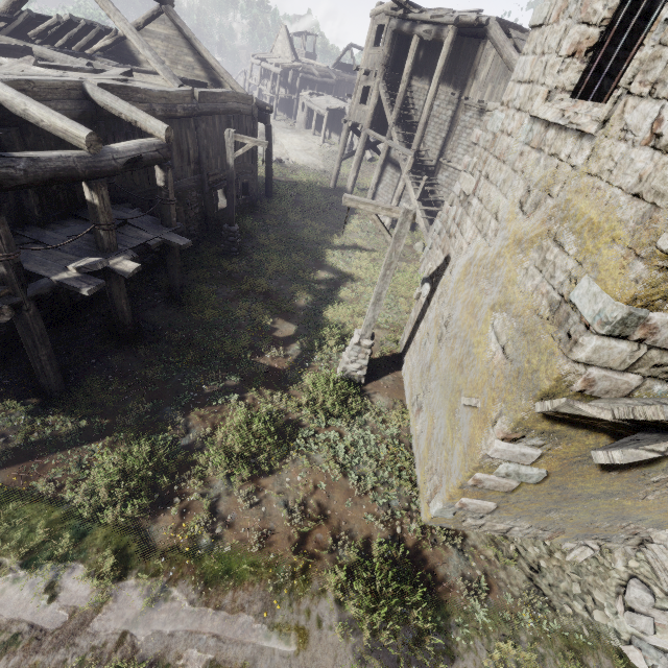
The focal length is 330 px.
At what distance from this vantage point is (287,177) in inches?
987

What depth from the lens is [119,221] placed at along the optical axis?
371 inches

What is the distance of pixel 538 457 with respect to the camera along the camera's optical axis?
5113mm

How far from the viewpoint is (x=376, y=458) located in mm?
7875

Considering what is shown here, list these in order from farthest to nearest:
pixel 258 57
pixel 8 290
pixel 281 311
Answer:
pixel 258 57
pixel 281 311
pixel 8 290

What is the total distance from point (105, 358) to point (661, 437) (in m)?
11.2

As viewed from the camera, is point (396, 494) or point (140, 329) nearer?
point (396, 494)

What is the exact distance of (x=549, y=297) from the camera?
14.5 feet

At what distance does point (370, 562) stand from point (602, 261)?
608 cm

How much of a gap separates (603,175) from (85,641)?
30.2ft

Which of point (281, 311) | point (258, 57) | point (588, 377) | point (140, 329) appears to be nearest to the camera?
point (588, 377)

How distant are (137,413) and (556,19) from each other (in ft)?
37.6

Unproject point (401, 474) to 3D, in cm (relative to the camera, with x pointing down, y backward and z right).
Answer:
(320, -760, 153)

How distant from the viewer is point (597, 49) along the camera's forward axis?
5.02 m

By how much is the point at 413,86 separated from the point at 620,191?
69.6ft

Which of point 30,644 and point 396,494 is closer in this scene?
point 30,644

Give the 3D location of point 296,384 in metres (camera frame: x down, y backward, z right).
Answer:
(1.49, -9.84, -1.09)

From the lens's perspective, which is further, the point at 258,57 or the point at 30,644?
the point at 258,57

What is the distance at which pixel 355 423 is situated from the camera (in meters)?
8.63

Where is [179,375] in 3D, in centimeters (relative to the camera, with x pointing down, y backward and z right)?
(115, -928, -431)

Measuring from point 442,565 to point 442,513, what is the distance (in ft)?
3.06

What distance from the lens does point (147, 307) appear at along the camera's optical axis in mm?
11148

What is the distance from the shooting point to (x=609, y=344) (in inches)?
143
